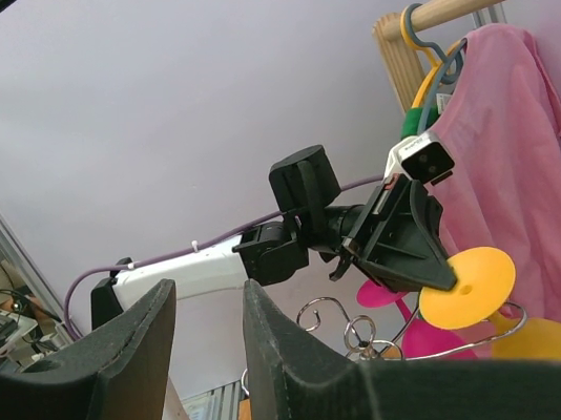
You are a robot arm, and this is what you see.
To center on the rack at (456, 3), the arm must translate right.
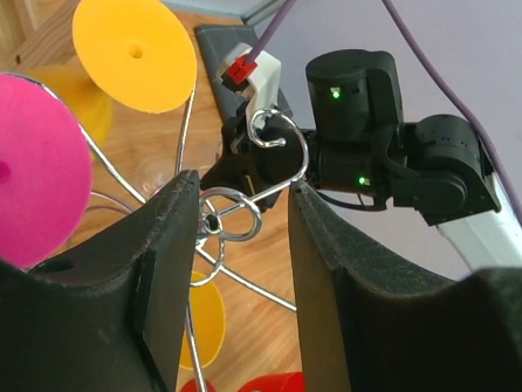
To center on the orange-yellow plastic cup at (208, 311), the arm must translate left.
